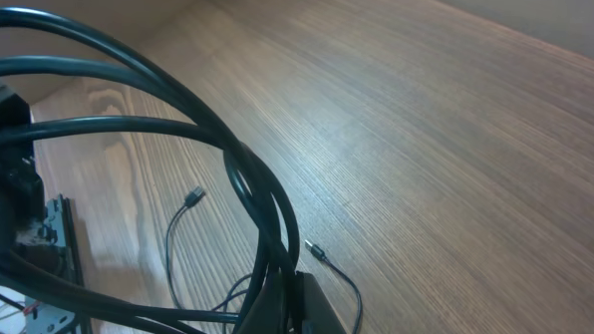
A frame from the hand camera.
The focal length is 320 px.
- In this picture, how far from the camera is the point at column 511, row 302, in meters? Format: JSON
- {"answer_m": 0.306}
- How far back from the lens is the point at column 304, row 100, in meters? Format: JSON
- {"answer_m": 0.532}
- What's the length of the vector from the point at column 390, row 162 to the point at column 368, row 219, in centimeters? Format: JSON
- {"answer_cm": 8.7}
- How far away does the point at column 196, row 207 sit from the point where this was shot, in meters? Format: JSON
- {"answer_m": 0.470}
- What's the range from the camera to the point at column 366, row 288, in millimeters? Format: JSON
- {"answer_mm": 347}
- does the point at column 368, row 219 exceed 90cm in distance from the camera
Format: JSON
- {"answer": false}
